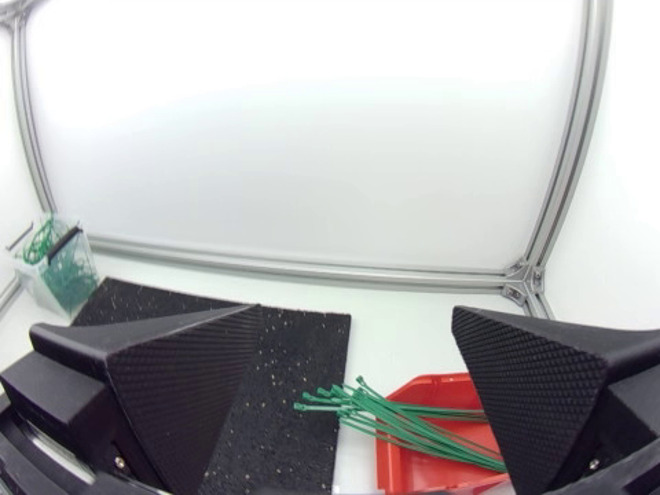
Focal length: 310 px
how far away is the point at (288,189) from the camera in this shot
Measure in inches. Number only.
23
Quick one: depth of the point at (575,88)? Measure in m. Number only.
0.35
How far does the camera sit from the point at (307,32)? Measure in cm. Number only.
40
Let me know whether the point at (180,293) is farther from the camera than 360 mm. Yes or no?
yes
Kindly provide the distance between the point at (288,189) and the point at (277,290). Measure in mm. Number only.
205
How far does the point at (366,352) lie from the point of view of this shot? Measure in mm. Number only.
502
